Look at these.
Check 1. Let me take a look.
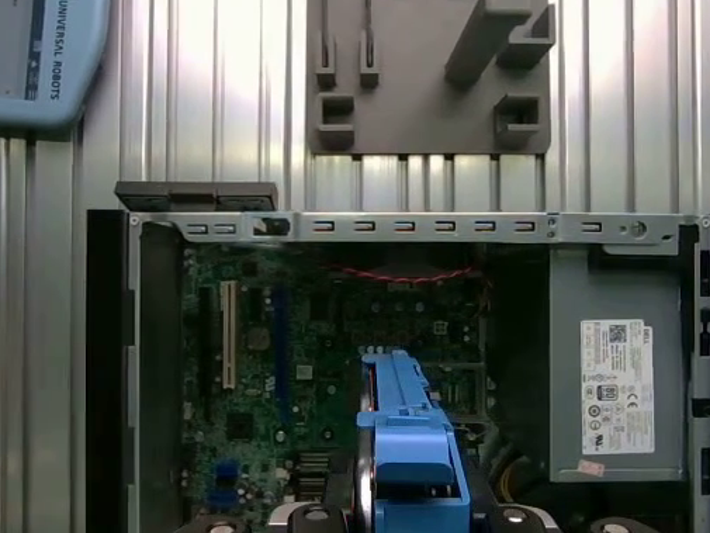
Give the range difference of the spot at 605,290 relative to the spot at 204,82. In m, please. -0.16
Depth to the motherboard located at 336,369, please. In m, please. 0.46
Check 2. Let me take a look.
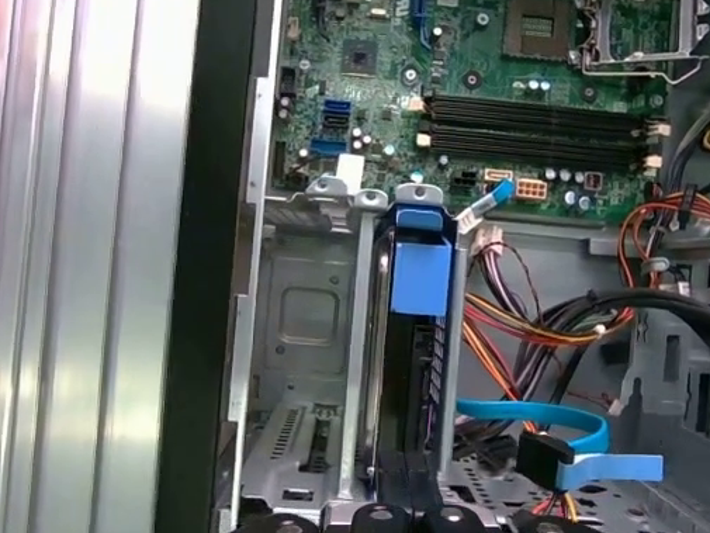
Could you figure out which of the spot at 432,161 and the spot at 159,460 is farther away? spot at 432,161
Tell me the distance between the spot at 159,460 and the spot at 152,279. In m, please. 0.19
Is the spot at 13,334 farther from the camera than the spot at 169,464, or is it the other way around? spot at 13,334
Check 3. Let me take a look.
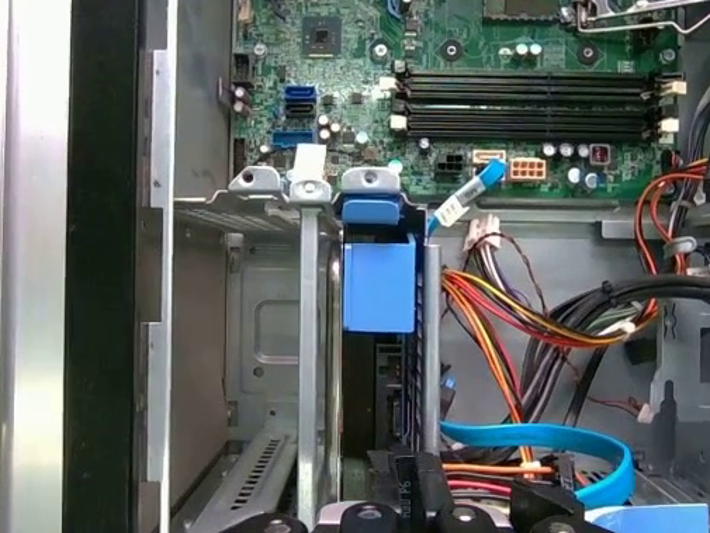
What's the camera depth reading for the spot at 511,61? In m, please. 0.30
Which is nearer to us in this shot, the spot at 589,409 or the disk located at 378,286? disk located at 378,286
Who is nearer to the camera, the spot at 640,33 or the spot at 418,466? spot at 418,466
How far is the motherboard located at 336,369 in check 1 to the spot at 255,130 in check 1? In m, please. 0.21
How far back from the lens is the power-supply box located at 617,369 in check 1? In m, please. 0.32
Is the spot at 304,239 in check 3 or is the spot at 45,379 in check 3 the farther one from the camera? spot at 45,379 in check 3
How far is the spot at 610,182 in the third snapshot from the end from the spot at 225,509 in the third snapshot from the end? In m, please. 0.43
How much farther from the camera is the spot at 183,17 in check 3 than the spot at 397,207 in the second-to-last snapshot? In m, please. 0.03
